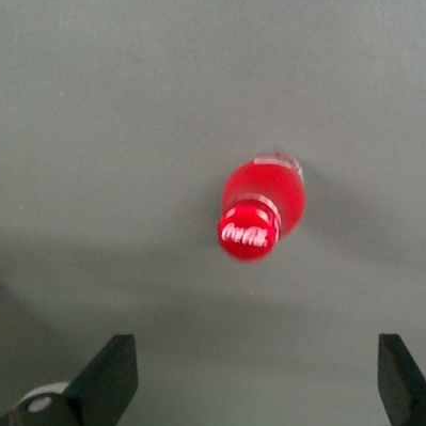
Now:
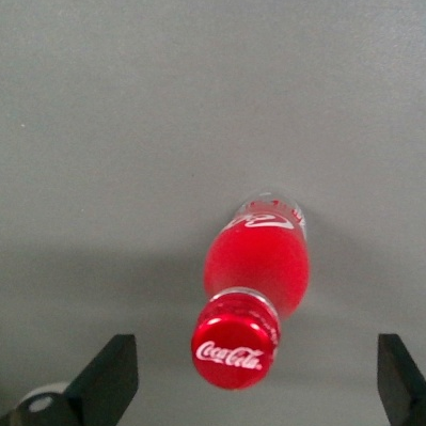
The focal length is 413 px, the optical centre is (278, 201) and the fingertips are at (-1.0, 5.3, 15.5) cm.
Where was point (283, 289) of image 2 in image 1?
[284, 204]
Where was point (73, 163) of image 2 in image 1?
[104, 126]
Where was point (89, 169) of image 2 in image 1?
[118, 131]
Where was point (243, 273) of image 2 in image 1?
[254, 187]
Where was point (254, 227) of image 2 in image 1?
[261, 164]
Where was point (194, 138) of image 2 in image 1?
[208, 103]
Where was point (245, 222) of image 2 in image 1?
[253, 161]
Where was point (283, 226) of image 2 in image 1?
[284, 165]
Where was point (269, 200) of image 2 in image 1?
[272, 152]
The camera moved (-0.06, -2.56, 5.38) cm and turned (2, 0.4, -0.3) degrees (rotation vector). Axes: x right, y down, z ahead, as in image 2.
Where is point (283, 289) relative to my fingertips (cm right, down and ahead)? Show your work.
In image 1: (284, 204)
Lens distortion: small
Without the rotation = (284, 204) rotated by (-2, -0.4, 0.3) degrees = (281, 218)
Shift in y = 218 - 289 = -71 px
Pixels from centre = 218 - 201 = 17 px
Depth = (focal length * move down - pixels from centre * move ahead) / shift = (413 * (-2.56) - 17 * 5.38) / (-71) = (-1057.28 - 91.46) / (-71) = -1148.74 / (-71) = 16.2 cm
Right of the camera = (x - centre x) * depth / focal length = (283 - 278) * 16.2 / 413 = 0.2 cm
Down from the camera = (y - centre y) * depth / focal length = (289 - 201) * 16.2 / 413 = 3.5 cm
Offset = (right, down, depth) - fingertips = (0.2, 3.5, 16.2) - (-1.0, 5.3, 15.5) = (1.2, -1.8, 0.7) cm
Would closing now pinch that exact spot? maybe
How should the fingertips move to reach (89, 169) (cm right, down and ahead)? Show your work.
In image 1: (118, 131)
Lens distortion: small
Without the rotation = (118, 131) rotated by (-2, -0.4, 0.3) degrees = (116, 145)
Shift in x = 116 - 89 = 27 px
Pixels from centre = 116 - 278 = -162 px
Depth = (focal length * move right - pixels from centre * move ahead) / shift = (413 * (-0.06) - (-162) * 5.38) / 27 = (-24.78 - (-871.56)) / 27 = 846.78 / 27 = 31.4 cm
Right of the camera = (x - centre x) * depth / focal length = (89 - 278) * 31.4 / 413 = -14.4 cm
Down from the camera = (y - centre y) * depth / focal length = (169 - 201) * 31.4 / 413 = -2.4 cm
Offset = (right, down, depth) - fingertips = (-14.4, -2.4, 31.4) - (-1.0, 5.3, 15.5) = (-13.4, -7.7, 15.9) cm
Would closing now pinch that exact spot? no
